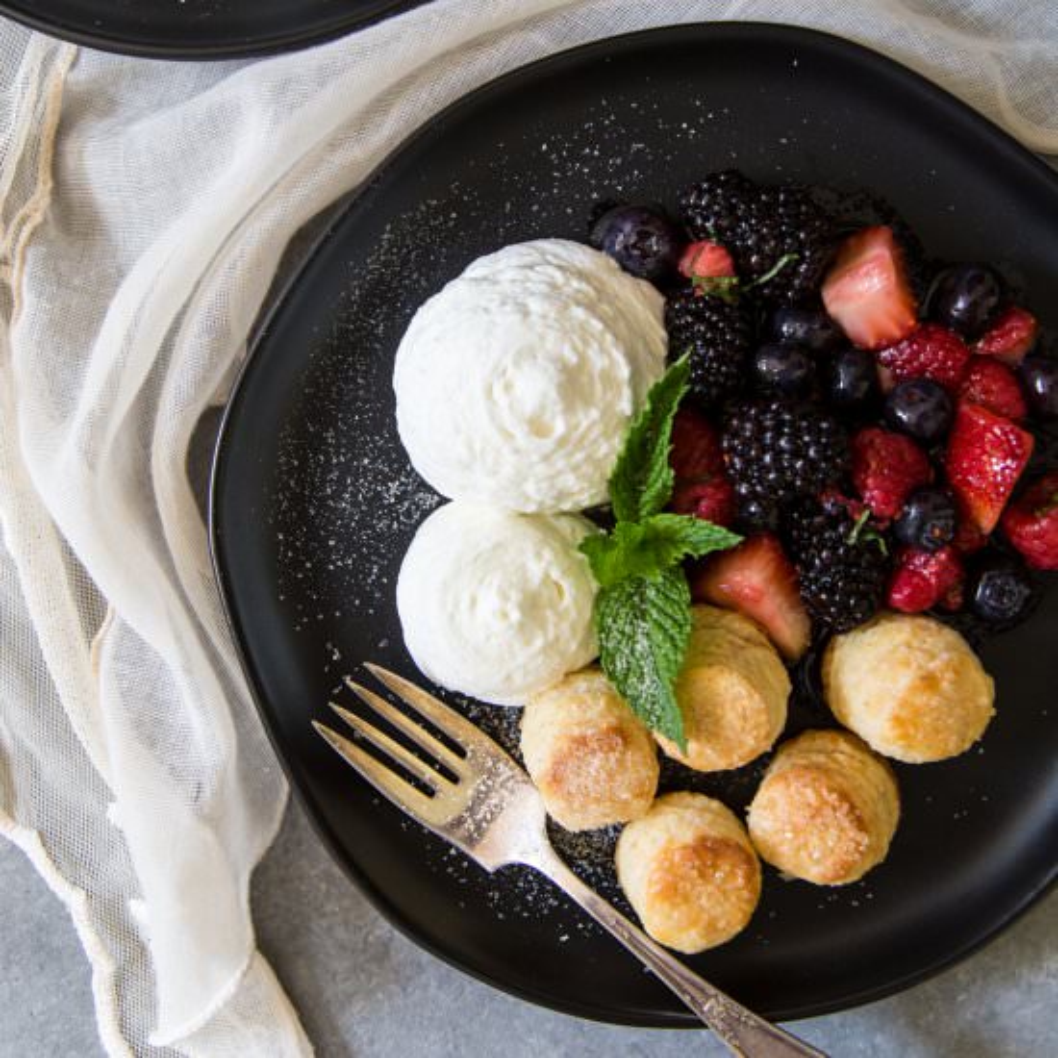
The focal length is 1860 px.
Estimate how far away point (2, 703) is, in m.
0.401
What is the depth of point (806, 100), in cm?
38.3
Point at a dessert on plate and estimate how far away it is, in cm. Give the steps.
Location: (528, 376)
Endpoints: (435, 487), (618, 268)
Apparent size = √((618 - 435)² + (487 - 268)²) = 285 px
Real size ≈ 5.5 cm
Distance = focal length × real size / apparent size = 1860 × 5.5 / 285 = 35.9 cm
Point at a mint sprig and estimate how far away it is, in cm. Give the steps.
Location: (651, 564)
Endpoints: (647, 722), (678, 360)
Apparent size = √((678 - 647)² + (722 - 360)²) = 363 px
Real size ≈ 7.0 cm
Distance = focal length × real size / apparent size = 1860 × 7.0 / 363 = 35.9 cm
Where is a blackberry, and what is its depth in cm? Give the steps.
Location: (764, 231)
Endpoints: (693, 185), (824, 270)
Apparent size = √((824 - 693)² + (270 - 185)²) = 156 px
Real size ≈ 3.1 cm
Distance = focal length × real size / apparent size = 1860 × 3.1 / 156 = 37.0 cm
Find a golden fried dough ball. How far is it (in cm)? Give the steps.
Location: (908, 687)
Endpoints: (826, 653), (987, 722)
Apparent size = √((987 - 826)² + (722 - 653)²) = 175 px
Real size ≈ 3.4 cm
Distance = focal length × real size / apparent size = 1860 × 3.4 / 175 = 36.1 cm
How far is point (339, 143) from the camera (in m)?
0.390
